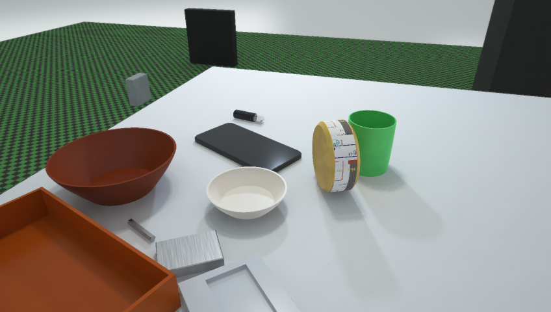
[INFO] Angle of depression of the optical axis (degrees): 29
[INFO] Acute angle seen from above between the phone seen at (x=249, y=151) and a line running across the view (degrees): 43
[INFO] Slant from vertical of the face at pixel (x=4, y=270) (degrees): 90
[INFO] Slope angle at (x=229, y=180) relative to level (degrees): 53
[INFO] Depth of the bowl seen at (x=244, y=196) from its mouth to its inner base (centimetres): 1.8
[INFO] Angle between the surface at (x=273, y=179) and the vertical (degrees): 33
